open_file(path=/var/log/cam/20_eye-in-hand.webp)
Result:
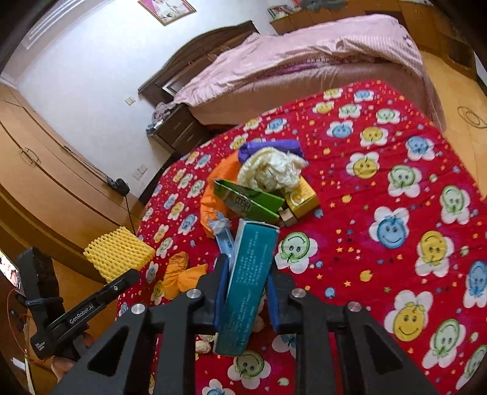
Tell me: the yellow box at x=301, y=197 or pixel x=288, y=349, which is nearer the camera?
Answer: Of the yellow box at x=301, y=197 and pixel x=288, y=349, the shallower in depth is pixel x=288, y=349.
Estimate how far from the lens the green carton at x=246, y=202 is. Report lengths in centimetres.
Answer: Looking through the camera, the green carton at x=246, y=202 is about 16.6 cm away.
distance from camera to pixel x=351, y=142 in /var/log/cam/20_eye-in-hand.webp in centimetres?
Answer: The camera sees pixel x=351, y=142 in /var/log/cam/20_eye-in-hand.webp at a depth of 18.2 cm.
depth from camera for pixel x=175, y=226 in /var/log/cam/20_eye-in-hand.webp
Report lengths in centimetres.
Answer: The depth of pixel x=175, y=226 in /var/log/cam/20_eye-in-hand.webp is 29.6 cm.
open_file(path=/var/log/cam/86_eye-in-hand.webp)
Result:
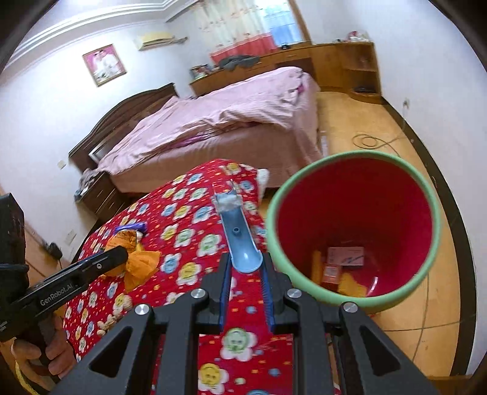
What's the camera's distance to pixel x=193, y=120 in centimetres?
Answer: The depth of pixel x=193, y=120 is 101.1 cm.
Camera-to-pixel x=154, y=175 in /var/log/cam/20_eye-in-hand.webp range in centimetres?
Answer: The range from the camera to pixel x=154, y=175 in /var/log/cam/20_eye-in-hand.webp is 194.3 cm.
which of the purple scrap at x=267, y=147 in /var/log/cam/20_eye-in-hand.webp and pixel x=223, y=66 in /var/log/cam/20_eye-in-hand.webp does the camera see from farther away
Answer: Looking at the purple scrap at x=267, y=147 in /var/log/cam/20_eye-in-hand.webp and pixel x=223, y=66 in /var/log/cam/20_eye-in-hand.webp, the one further back is pixel x=223, y=66 in /var/log/cam/20_eye-in-hand.webp.
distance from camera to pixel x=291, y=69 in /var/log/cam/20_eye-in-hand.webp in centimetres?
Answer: Measured from the camera, pixel x=291, y=69 in /var/log/cam/20_eye-in-hand.webp is 70.3 cm away.
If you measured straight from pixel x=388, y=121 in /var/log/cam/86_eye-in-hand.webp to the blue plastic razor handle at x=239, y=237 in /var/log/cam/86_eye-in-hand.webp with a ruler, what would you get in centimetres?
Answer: A straight line from pixel x=388, y=121 in /var/log/cam/86_eye-in-hand.webp to the blue plastic razor handle at x=239, y=237 in /var/log/cam/86_eye-in-hand.webp would be 203.5 cm long.
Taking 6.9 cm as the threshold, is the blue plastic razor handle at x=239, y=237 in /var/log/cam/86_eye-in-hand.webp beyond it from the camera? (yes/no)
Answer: yes
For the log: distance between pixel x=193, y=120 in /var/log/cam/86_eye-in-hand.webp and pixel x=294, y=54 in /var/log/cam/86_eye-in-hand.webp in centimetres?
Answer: The actual distance between pixel x=193, y=120 in /var/log/cam/86_eye-in-hand.webp and pixel x=294, y=54 in /var/log/cam/86_eye-in-hand.webp is close to 237.8 cm.
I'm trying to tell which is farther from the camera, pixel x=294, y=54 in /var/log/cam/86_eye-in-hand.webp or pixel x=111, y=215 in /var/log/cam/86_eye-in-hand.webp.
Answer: For pixel x=294, y=54 in /var/log/cam/86_eye-in-hand.webp versus pixel x=111, y=215 in /var/log/cam/86_eye-in-hand.webp, the deeper object is pixel x=294, y=54 in /var/log/cam/86_eye-in-hand.webp.
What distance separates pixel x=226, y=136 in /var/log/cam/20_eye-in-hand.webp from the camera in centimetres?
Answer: The distance between the camera and pixel x=226, y=136 in /var/log/cam/20_eye-in-hand.webp comes out to 36.4 cm.
